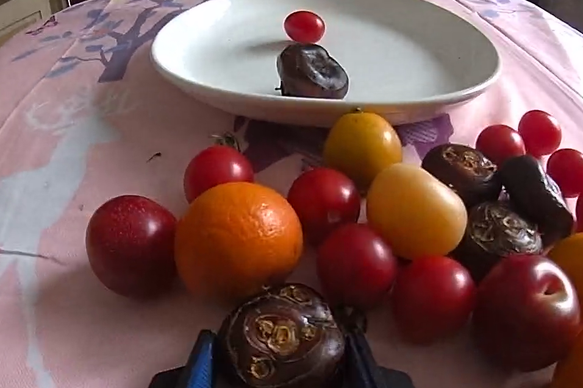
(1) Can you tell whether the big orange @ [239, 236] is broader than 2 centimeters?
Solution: Yes.
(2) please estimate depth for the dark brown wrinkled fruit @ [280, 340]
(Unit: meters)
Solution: ~0.108 meters.
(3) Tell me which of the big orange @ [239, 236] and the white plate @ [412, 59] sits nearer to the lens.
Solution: The big orange.
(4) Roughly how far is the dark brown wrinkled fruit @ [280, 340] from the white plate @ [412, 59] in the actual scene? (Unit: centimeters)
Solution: ~25.6 centimeters.
